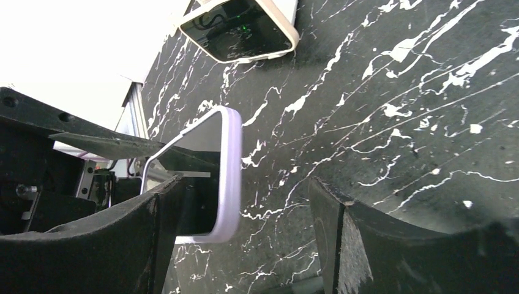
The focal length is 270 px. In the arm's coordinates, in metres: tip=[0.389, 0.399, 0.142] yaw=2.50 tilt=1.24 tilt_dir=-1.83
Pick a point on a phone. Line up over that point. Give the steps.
Phone: at (240, 30)
Where the gripper would land: (245, 181)
Error right in the picture ≈ -0.071 m
Error up in the picture ≈ 0.158 m
Picture right, in the arm's axes = (cos(yaw), sin(yaw)) = (cos(2.50), sin(2.50)) = (-0.801, 0.598)
Picture up, in the arm's axes = (-sin(yaw), cos(yaw)) = (-0.598, -0.801)
Move = error right × picture right + error up × picture up = -0.071 × (-0.801, 0.598) + 0.158 × (-0.598, -0.801) = (-0.038, -0.169) m
Target = tip + move = (0.389, 0.399) + (-0.038, -0.169) = (0.351, 0.230) m
Distance to move = √((-0.038)² + (-0.169)²) = 0.173 m
Lined up before moving (within 0.02 m)? 0.173 ≥ 0.02, so no
